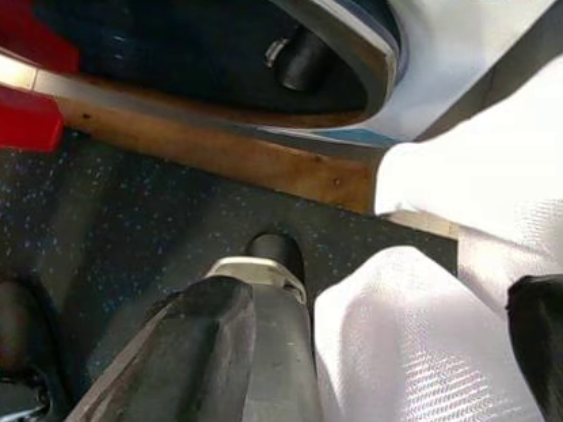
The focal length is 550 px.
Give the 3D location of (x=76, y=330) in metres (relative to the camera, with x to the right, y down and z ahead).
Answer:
(-0.254, 0.148, 0.675)

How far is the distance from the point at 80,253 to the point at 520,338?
25.36 inches

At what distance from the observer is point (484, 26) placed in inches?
10.64

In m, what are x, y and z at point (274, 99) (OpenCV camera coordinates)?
(-0.006, -0.101, 0.503)

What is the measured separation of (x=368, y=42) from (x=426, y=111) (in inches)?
9.16

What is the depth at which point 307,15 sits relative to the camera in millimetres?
224

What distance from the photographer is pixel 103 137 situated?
0.681 metres

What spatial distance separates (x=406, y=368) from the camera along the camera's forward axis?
149mm

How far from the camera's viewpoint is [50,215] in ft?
2.207

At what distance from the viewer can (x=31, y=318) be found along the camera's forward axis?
65.7 cm

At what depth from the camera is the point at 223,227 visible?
25.87 inches

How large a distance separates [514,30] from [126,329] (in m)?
0.555

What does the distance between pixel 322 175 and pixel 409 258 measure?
1.565 feet

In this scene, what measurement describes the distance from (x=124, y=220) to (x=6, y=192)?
151 mm

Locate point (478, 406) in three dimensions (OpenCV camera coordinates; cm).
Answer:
(4.5, 4.5, 12.1)

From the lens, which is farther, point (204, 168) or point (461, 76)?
point (204, 168)

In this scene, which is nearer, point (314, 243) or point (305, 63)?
point (305, 63)

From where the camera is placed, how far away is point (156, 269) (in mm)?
664

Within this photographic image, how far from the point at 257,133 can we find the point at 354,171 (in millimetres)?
126

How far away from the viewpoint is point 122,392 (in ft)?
0.209

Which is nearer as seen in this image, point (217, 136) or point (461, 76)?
point (461, 76)
